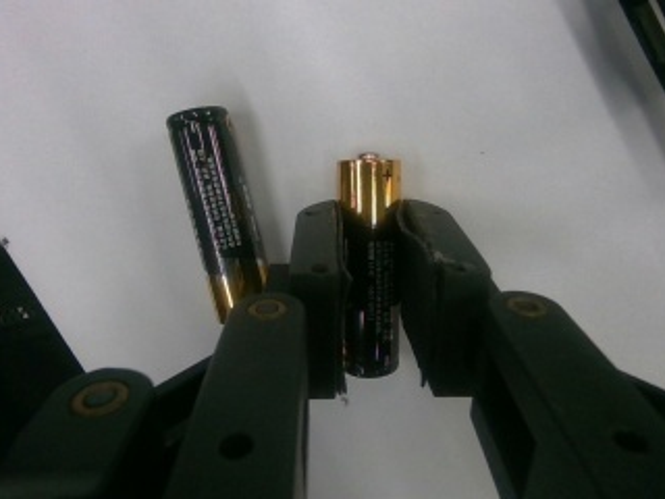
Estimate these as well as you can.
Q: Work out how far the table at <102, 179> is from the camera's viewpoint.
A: 11.7 centimetres
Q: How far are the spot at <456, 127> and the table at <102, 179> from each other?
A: 9.0 centimetres
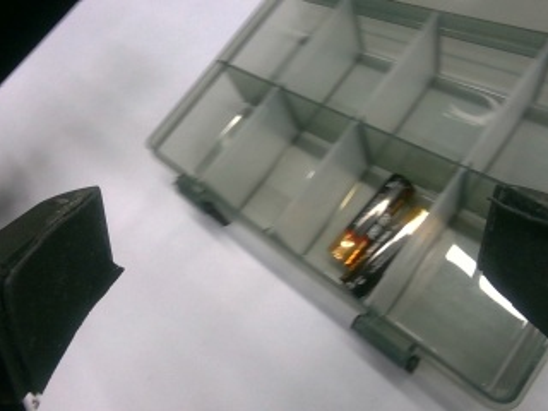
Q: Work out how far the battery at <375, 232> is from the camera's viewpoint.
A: 16.9 centimetres
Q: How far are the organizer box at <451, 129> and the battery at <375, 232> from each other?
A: 7.0 centimetres
